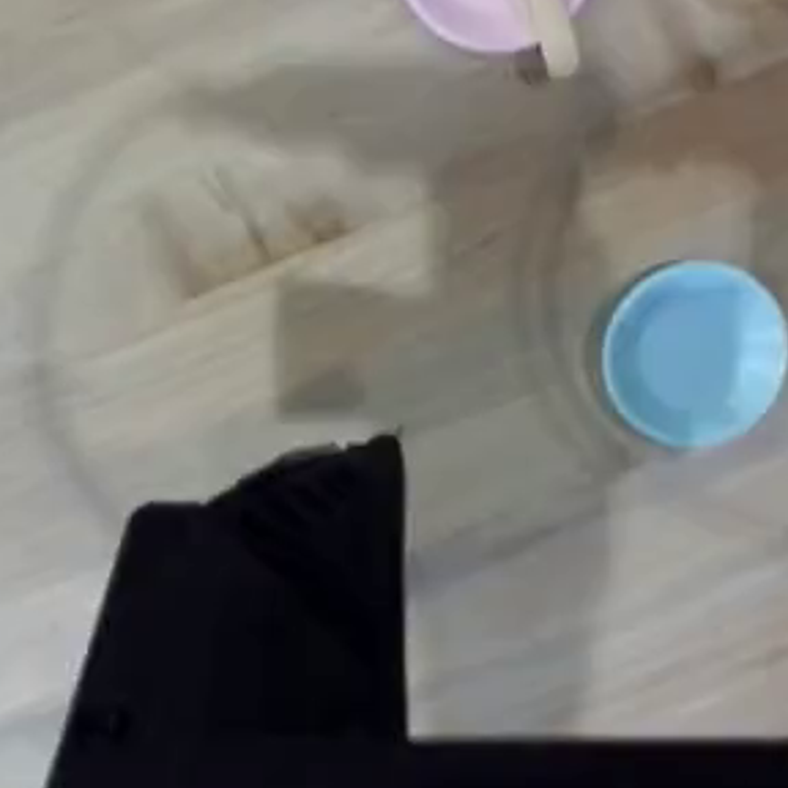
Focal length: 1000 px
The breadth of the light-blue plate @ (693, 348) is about 8.0 centimetres.
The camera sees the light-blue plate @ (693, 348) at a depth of 42.3 centimetres.
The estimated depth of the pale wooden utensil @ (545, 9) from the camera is 38.4 centimetres.
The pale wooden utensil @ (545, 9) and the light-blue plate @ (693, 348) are 15.1 centimetres apart.
